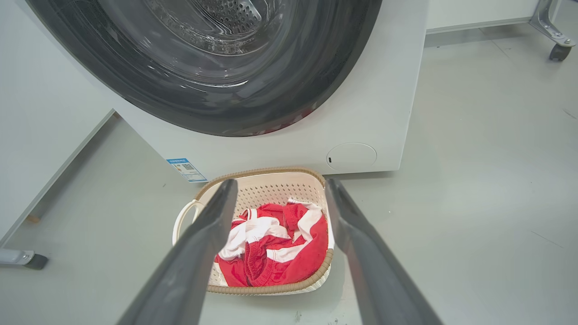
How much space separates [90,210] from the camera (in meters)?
0.781

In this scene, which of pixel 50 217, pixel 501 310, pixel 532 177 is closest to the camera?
pixel 501 310

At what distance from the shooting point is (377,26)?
30.6 centimetres

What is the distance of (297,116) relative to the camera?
40.1 centimetres

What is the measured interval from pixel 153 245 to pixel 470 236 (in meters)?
0.741

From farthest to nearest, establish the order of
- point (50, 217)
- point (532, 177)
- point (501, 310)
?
point (50, 217), point (532, 177), point (501, 310)

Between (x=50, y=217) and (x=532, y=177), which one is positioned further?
(x=50, y=217)

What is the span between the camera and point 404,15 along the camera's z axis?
293 mm

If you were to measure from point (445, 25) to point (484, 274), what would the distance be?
2.892 feet

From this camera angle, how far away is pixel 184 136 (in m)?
0.509

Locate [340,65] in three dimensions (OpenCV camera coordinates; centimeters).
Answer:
(7.5, -17.1, 32.9)

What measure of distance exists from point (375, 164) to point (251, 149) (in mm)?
290

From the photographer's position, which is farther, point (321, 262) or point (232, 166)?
point (232, 166)

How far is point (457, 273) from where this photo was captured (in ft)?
1.263

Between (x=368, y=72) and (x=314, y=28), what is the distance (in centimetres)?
11.1

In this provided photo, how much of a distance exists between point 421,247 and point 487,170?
25.7 cm

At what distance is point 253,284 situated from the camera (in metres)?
0.389

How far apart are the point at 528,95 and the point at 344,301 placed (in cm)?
77.8

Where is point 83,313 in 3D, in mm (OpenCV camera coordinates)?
(-504, 326, 525)

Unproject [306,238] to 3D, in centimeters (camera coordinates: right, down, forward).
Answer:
(3.4, 11.5, 45.0)

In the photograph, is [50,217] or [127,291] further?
[50,217]

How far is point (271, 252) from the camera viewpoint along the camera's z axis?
1.395 feet

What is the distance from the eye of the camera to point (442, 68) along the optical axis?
2.588 ft
